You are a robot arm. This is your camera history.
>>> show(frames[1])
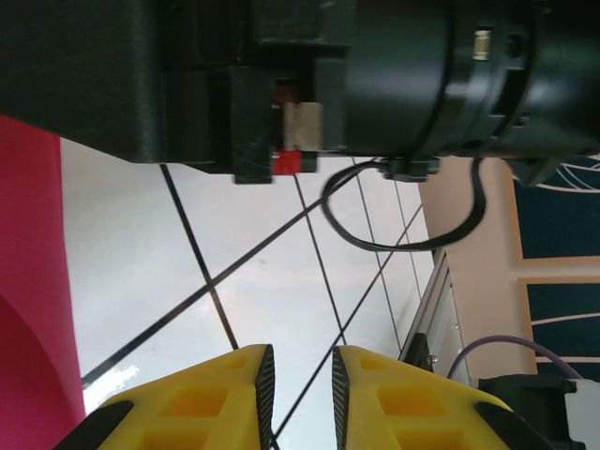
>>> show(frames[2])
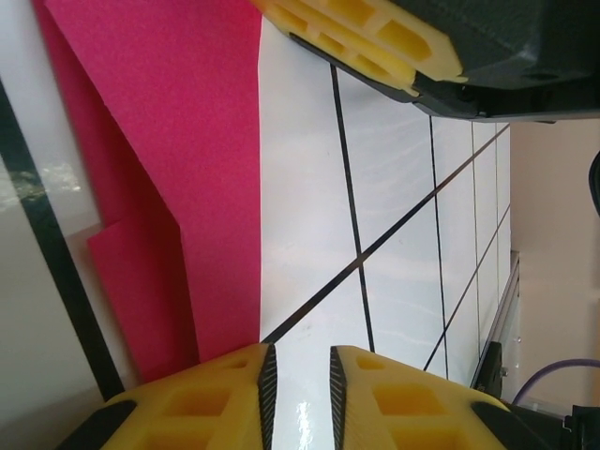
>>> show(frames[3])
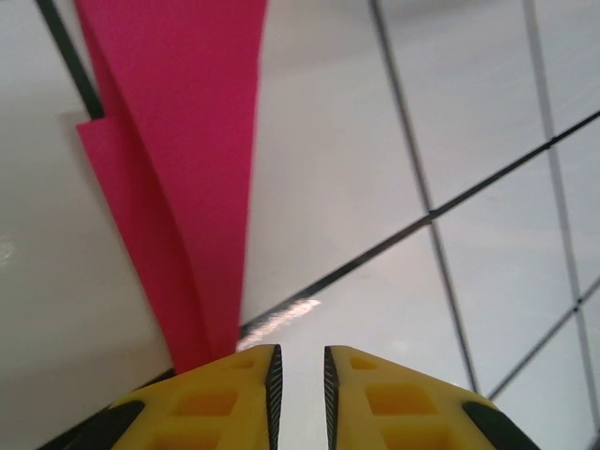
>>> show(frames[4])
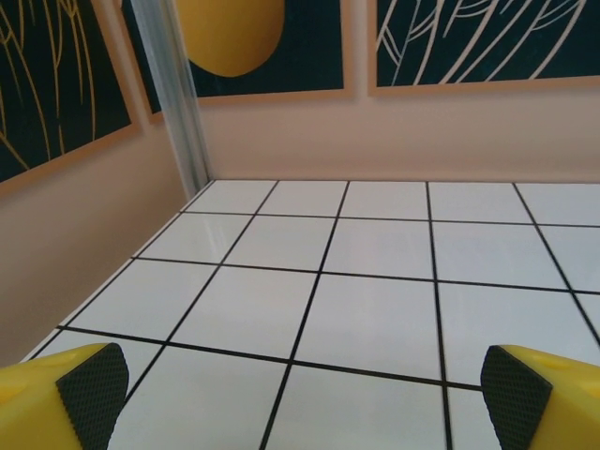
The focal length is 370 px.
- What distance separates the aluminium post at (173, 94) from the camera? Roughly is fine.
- 0.51 meters.
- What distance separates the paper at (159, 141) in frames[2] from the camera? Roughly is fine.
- 0.07 meters.
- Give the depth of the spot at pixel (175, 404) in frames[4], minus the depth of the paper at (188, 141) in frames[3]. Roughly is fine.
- 0.13 meters.
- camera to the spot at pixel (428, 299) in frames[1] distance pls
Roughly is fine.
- 0.50 meters.
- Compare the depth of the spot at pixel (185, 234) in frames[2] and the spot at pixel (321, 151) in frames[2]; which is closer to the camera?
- The spot at pixel (185, 234) in frames[2].
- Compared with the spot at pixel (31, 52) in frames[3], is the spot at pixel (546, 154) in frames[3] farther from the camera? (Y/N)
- Y.
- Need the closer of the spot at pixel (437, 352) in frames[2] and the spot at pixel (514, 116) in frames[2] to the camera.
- The spot at pixel (514, 116) in frames[2].
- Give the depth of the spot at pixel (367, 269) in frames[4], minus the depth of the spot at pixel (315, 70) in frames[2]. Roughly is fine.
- 0.21 meters.
